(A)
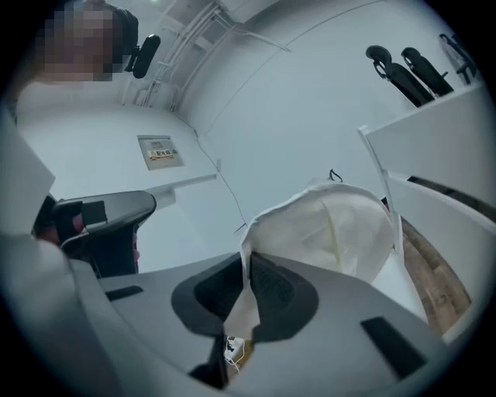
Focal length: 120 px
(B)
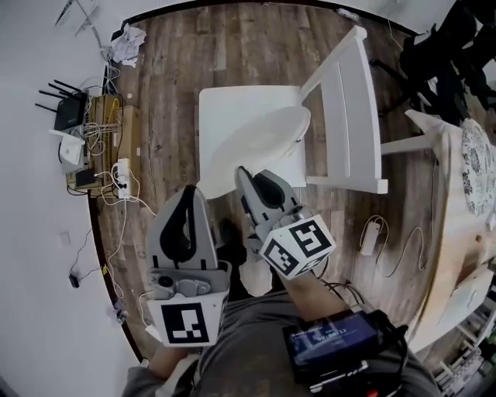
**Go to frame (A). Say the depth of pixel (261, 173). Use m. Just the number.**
1.30

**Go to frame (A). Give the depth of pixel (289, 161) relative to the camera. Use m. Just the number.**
1.12

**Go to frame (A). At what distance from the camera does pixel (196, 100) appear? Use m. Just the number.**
1.38

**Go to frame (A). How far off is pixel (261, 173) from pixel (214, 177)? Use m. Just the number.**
0.63

